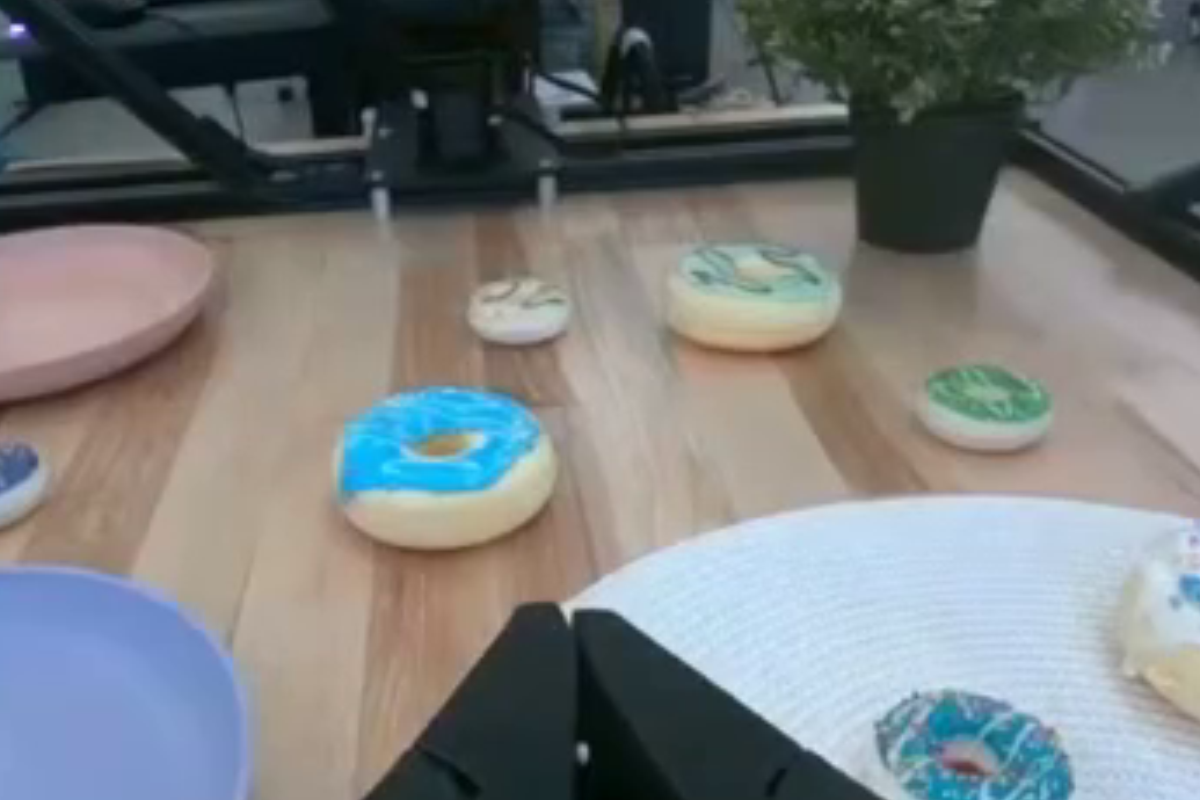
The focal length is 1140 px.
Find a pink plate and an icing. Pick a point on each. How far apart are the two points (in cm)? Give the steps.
Pink plate: at (26, 311), depth ~ 61.8 cm
Icing: at (443, 436), depth ~ 42.6 cm
Offset across the image ~ 24.1 cm
Depth offset = 61.8 - 42.6 = 19.2 cm
Distance = sqrt(offset across the image**2 + depth offset**2) = sqrt(24.1**2 + 19.2**2) = 30.8 cm
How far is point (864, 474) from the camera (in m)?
0.43
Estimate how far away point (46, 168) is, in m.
0.80
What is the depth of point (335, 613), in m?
0.38
